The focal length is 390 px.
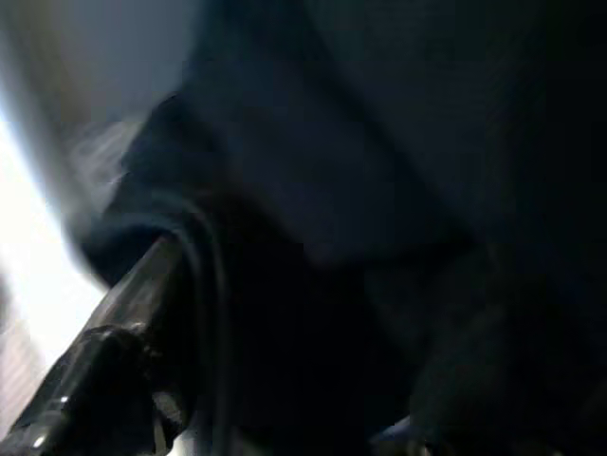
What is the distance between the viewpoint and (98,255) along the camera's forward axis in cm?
8.4

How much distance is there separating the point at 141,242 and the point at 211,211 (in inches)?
0.56

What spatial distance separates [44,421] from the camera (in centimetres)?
5.0

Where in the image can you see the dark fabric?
[379,171]

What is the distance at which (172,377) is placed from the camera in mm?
62

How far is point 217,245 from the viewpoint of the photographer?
0.236 feet

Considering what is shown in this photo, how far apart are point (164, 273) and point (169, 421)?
0.025m

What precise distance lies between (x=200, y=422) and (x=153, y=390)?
14 millimetres

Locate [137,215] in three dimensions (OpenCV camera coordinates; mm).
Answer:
(-32, -2, 73)

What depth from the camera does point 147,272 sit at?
64 millimetres

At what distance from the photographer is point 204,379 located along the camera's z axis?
0.222 feet

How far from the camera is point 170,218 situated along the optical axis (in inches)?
2.77

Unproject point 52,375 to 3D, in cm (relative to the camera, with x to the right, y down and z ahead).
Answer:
(-3.6, 2.2, 5.4)

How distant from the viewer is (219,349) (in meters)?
0.070
